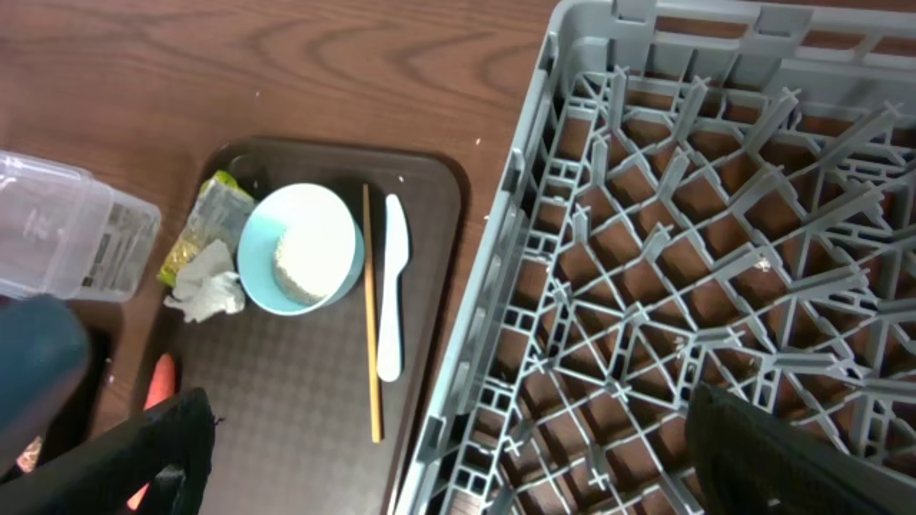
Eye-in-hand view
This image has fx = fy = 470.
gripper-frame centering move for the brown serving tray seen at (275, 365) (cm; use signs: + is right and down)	[-17, 21]
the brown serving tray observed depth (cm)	45
